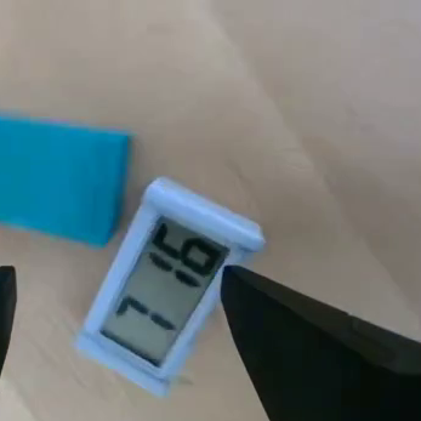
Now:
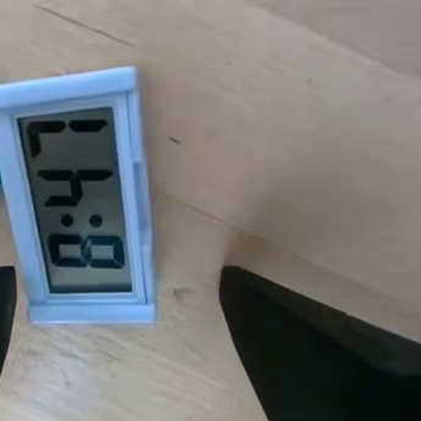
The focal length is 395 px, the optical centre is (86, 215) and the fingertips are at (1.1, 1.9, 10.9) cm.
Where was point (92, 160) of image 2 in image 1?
[191, 270]
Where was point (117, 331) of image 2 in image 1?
[122, 382]
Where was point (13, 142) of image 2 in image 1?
[148, 227]
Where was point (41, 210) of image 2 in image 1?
[134, 277]
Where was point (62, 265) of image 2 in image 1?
[120, 318]
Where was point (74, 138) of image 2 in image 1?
[190, 248]
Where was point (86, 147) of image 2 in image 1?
[194, 259]
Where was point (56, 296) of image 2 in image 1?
[101, 337]
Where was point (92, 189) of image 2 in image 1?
[178, 288]
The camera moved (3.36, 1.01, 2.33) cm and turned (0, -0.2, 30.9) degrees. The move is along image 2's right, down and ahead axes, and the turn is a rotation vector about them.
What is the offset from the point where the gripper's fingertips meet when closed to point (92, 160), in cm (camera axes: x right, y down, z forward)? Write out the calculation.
In image 1: (191, 270)
Lens distortion: small
With the camera's turn undone = (191, 270) rotated by (0, 0.2, -30.9) degrees = (206, 208)
Disparity in x = 206 - 92 = 114 px
Pixels from centre = 206 - 86 = 120 px
Depth = (focal length * move right - pixels from centre * move ahead) / disparity = (395 * 3.36 - 120 * 2.33) / 114 = (1327.2 - 279.6) / 114 = 1047.6 / 114 = 9.2 cm
Right of the camera = (x - centre x) * depth / focal length = (92 - 86) * 9.2 / 395 = 0.1 cm
Down from the camera = (y - centre y) * depth / focal length = (160 - 215) * 9.2 / 395 = -1.3 cm
From the fingertips = (right, down, depth) - fingertips = (0.1, -1.3, 9.2) - (1.1, 1.9, 10.9) = (-1.0, -3.2, -1.7) cm
Between the fingers? no
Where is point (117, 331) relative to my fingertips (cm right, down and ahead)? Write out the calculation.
In image 1: (122, 382)
Lens distortion: small
With the camera's turn undone = (122, 382) rotated by (0, 0.2, -30.9) degrees = (204, 340)
Disparity in x = 204 - 117 = 87 px
Pixels from centre = 204 - 86 = 118 px
Depth = (focal length * move right - pixels from centre * move ahead) / disparity = (395 * 3.36 - 118 * 2.33) / 87 = (1327.2 - 274.94) / 87 = 1052.26 / 87 = 12.1 cm
Right of the camera = (x - centre x) * depth / focal length = (117 - 86) * 12.1 / 395 = 0.9 cm
Down from the camera = (y - centre y) * depth / focal length = (331 - 215) * 12.1 / 395 = 3.6 cm
From the fingertips = (right, down, depth) - fingertips = (0.9, 3.6, 12.1) - (1.1, 1.9, 10.9) = (-0.2, 1.7, 1.2) cm
Between the fingers? no
